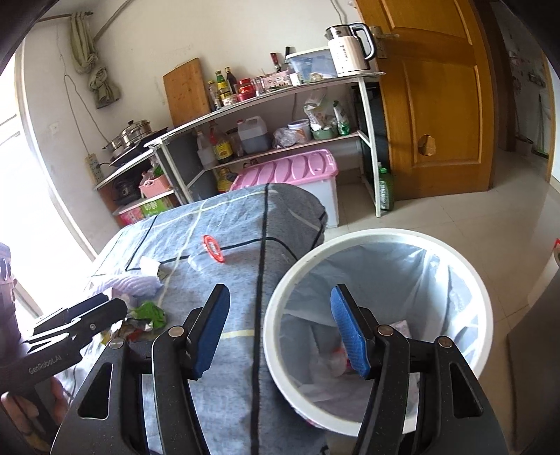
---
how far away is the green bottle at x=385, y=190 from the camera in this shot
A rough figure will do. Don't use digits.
Ninety-nine centimetres
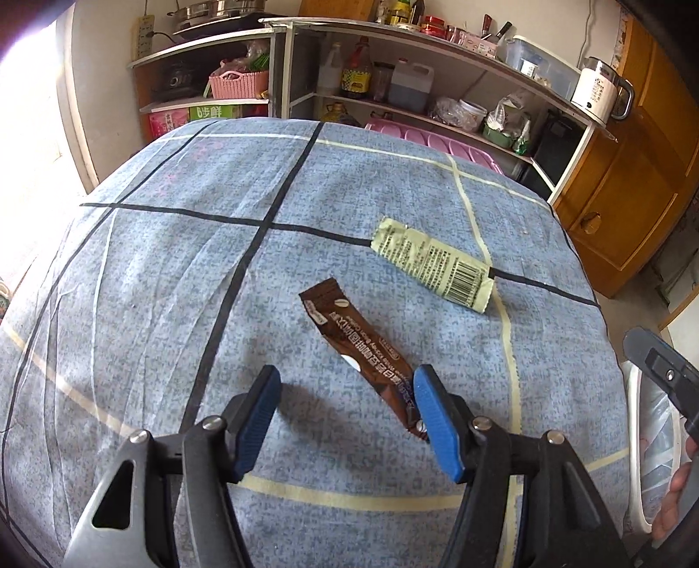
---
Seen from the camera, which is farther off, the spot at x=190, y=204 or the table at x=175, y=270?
The spot at x=190, y=204
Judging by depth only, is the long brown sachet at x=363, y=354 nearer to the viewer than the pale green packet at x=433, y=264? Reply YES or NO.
YES
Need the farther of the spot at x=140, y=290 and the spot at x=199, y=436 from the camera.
The spot at x=140, y=290
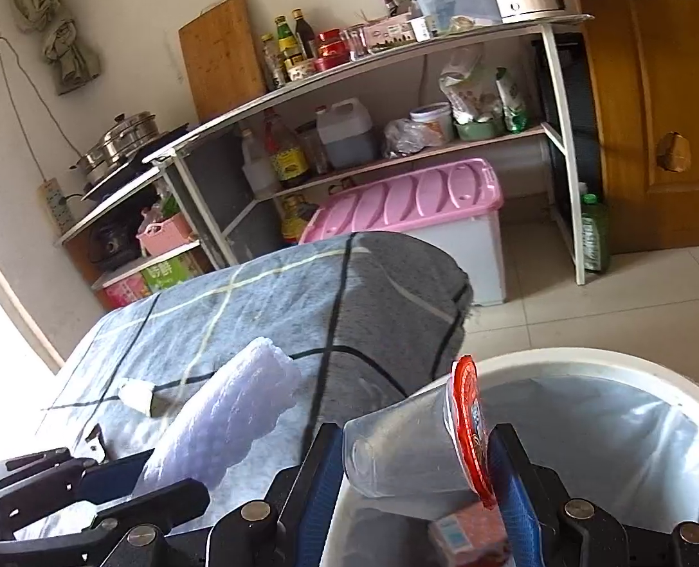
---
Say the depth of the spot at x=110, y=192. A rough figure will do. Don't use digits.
One hundred fourteen centimetres
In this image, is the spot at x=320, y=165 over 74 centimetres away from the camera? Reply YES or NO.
YES
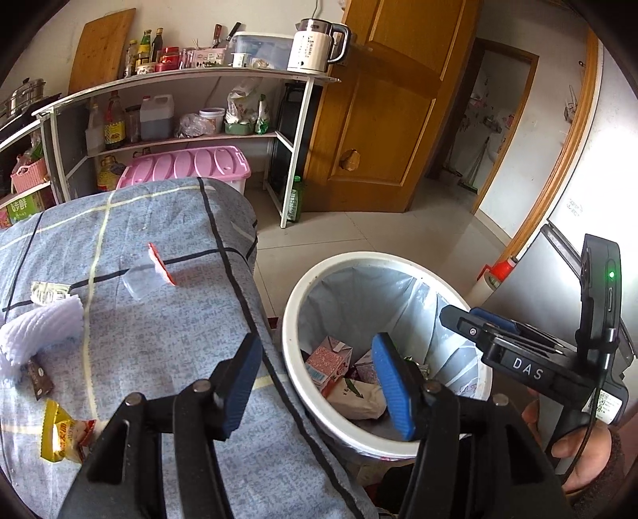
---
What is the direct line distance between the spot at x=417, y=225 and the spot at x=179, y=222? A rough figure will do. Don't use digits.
One hundred fifty-four centimetres
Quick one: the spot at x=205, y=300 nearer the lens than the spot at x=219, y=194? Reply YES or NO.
YES
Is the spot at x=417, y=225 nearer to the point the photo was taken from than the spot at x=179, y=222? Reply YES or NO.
NO
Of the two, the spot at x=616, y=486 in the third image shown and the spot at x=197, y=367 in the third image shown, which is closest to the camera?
The spot at x=616, y=486 in the third image shown
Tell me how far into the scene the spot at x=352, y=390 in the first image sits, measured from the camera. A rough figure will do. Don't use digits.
Twenty-one centimetres
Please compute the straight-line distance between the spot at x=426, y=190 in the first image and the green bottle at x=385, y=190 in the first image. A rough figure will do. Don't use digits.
Thirty-two centimetres
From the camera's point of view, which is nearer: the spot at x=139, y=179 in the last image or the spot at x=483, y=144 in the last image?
The spot at x=139, y=179 in the last image
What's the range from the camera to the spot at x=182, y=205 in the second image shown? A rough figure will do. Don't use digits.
Eighteen centimetres
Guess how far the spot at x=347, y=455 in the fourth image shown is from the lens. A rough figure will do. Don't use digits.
Sixteen centimetres
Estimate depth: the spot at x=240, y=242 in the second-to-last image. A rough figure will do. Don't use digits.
One hundred twenty-seven centimetres
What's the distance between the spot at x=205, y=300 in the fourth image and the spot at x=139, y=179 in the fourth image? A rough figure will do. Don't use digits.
Eighty-two centimetres
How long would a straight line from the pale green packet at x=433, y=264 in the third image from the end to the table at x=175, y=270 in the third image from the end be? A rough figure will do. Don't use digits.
Sixteen centimetres
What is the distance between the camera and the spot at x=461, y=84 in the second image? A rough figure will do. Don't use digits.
Eighty centimetres
